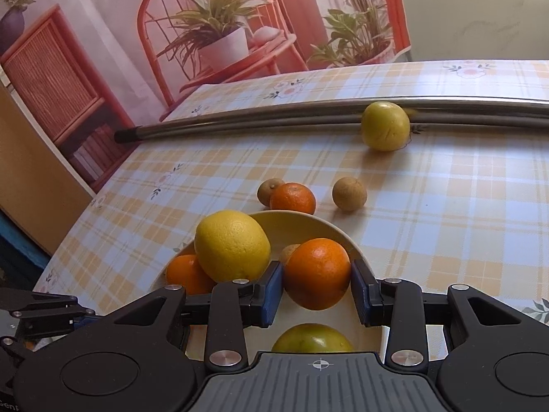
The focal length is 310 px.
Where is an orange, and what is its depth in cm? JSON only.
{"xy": [316, 272], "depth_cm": 12.7}
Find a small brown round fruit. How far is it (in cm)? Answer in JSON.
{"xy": [348, 194], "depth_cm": 23.8}
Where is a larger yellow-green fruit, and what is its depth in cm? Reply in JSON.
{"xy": [233, 248], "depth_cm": 19.9}
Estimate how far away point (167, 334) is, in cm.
6.2
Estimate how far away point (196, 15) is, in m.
0.66
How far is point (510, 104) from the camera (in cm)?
23.3
